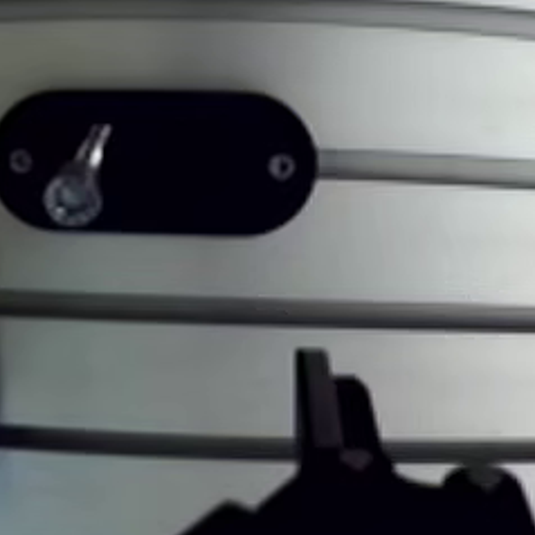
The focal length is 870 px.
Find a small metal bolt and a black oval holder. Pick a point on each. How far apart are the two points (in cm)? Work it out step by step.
Small metal bolt: pixel (284, 165), depth ≈ 26.7 cm
Black oval holder: pixel (210, 153), depth ≈ 26.6 cm
Gap across the image ≈ 2.3 cm
Depth gap = 26.7 - 26.6 = 0.1 cm
Straight-line distance = √(gap across the image² + depth gap²) = √(2.3² + 0.1²) = 2.3 cm
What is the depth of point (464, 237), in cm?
28.2
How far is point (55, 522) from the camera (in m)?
0.31
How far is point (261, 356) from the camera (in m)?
0.29
